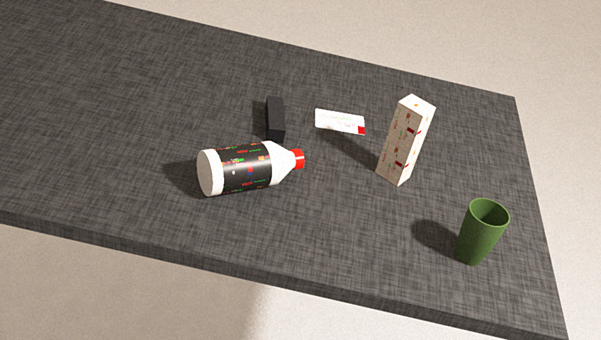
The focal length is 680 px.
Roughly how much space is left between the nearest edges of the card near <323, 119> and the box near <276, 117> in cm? 5.9 centimeters.
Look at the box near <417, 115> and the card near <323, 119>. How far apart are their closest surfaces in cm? 7.8 centimeters.
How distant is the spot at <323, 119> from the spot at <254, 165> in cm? 25.4 centimeters.
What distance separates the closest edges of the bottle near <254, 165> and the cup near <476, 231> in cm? 24.2 centimeters.
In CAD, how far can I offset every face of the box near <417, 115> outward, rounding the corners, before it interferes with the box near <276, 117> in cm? 15.3 centimeters.
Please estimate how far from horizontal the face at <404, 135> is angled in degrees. 90°.
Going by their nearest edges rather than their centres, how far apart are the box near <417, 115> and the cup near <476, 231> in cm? 13.0 centimeters.
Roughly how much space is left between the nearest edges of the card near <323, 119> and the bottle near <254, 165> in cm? 13.2 centimeters.
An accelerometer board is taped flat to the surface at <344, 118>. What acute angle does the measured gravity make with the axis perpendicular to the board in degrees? 0°.
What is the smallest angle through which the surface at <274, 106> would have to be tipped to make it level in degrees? 0°.
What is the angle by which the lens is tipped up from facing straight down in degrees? 52°.
